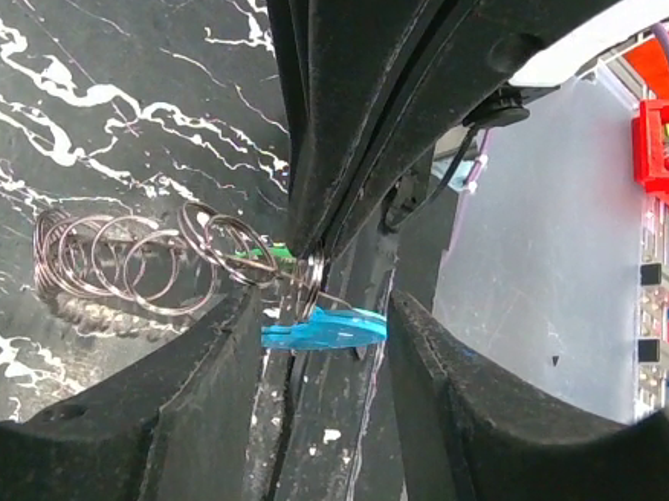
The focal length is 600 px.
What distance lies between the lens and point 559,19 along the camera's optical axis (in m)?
0.089

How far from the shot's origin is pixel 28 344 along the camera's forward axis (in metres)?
0.337

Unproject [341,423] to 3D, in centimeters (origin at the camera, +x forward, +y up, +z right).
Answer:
(46.9, -13.4, 0.5)

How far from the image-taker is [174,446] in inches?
2.69

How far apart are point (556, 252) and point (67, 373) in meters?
0.547

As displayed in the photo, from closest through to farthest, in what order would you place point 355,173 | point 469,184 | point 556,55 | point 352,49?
point 352,49
point 355,173
point 556,55
point 469,184

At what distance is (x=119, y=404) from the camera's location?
77 millimetres

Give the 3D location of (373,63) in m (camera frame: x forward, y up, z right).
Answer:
(0.101, 0.032, 0.007)

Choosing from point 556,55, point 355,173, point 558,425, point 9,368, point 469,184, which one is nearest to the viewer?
point 558,425

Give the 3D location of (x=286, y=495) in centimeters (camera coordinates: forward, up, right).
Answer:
(43.3, -17.5, -3.4)

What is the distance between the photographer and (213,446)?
0.090 m

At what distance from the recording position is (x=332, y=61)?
0.332 feet

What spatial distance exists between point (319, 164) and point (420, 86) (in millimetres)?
29

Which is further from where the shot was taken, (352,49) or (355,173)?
(355,173)

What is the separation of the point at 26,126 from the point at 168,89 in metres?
0.100

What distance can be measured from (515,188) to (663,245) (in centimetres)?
36.0

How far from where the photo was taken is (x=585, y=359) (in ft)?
2.306

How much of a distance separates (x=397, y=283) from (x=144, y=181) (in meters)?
0.237

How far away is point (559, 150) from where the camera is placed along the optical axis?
0.735 metres

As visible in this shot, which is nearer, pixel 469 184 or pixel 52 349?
pixel 52 349

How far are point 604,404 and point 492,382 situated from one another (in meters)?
0.712

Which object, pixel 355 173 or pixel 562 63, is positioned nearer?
pixel 355 173

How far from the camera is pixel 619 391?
2.432 feet
